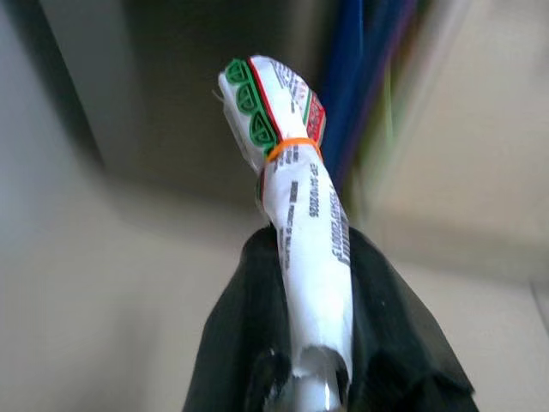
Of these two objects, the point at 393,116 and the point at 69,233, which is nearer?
the point at 393,116

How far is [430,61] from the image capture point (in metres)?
0.550

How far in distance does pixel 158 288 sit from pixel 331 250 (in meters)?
0.815

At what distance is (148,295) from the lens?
0.797m

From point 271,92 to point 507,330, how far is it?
99.6cm

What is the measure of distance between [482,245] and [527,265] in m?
0.154

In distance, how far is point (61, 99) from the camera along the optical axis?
880 millimetres

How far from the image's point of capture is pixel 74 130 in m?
0.946

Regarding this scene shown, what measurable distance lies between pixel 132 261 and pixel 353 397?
0.865 meters

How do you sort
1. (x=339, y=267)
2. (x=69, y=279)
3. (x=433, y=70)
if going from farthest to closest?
(x=69, y=279) > (x=433, y=70) > (x=339, y=267)

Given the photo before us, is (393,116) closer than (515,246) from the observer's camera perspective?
Yes

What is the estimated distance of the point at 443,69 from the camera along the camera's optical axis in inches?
21.83

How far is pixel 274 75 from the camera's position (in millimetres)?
108

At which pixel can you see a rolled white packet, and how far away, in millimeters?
[300,232], 68 millimeters

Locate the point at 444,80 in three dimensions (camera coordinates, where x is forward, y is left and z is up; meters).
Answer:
(0.566, -0.276, 0.210)

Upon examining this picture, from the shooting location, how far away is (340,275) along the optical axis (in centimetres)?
6.4

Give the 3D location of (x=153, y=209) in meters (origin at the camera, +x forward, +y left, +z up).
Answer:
(0.924, 0.334, -0.005)

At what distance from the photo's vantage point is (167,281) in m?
0.817
